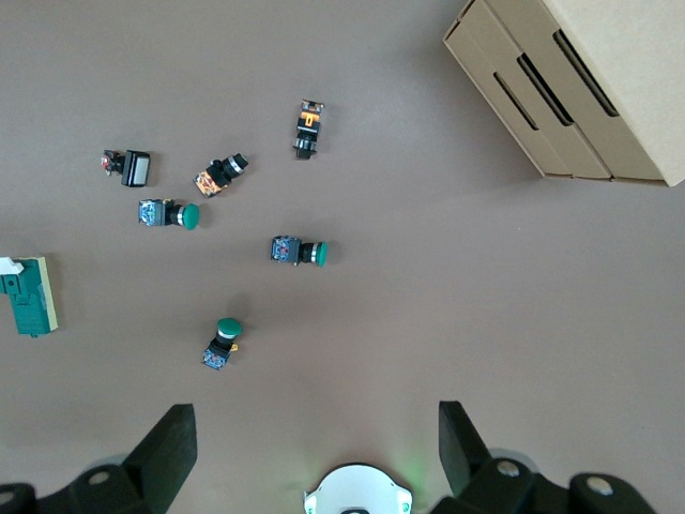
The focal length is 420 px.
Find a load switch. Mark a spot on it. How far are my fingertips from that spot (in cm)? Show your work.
Where the fingertips would meet: pixel (317, 409), depth ≈ 16.4 cm
Load switch: pixel (29, 296), depth ≈ 62.5 cm
Forward = object depth - fingertip depth = 62.5 - 16.4 = 46.1 cm
Right of the fingertips ≈ -47.0 cm
Down from the fingertips ≈ -0.3 cm
Straight-line distance = sqrt(forward^2 + right^2 + down^2) = sqrt(46.1^2 + (-47.0)^2 + (-0.3)^2) = 65.8 cm
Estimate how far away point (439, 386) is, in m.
0.68
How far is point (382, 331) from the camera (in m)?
0.66
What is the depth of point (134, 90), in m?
0.58
